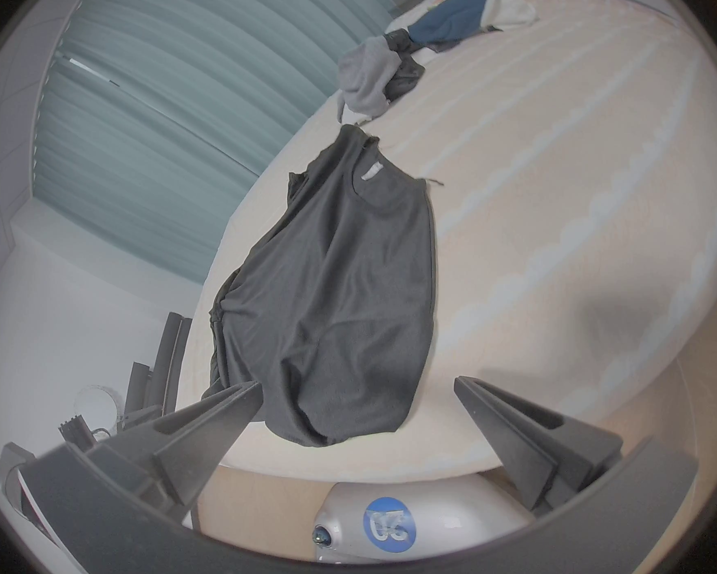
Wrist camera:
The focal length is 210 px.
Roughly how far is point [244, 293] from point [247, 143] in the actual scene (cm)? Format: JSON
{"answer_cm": 145.3}
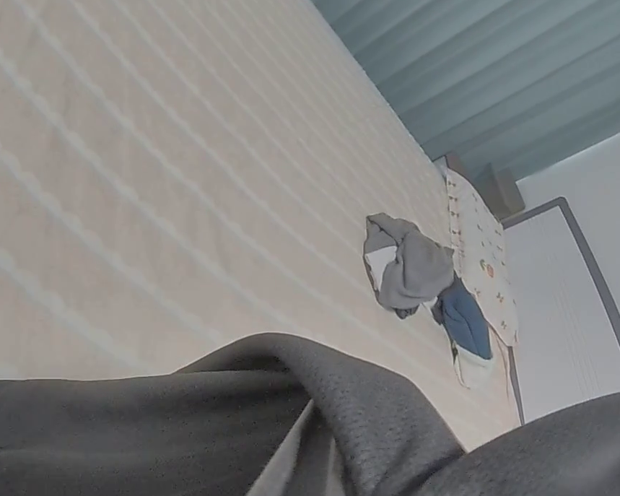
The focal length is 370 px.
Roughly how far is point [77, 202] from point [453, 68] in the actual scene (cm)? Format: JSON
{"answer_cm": 164.7}
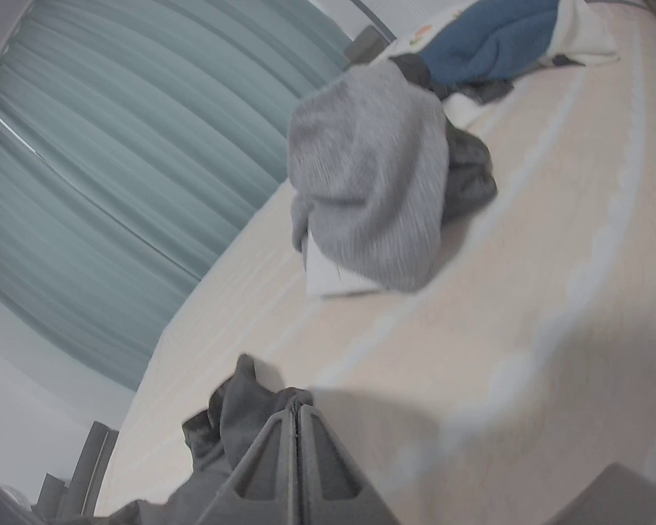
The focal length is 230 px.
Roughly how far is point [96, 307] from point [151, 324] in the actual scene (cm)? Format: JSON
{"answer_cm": 49.0}
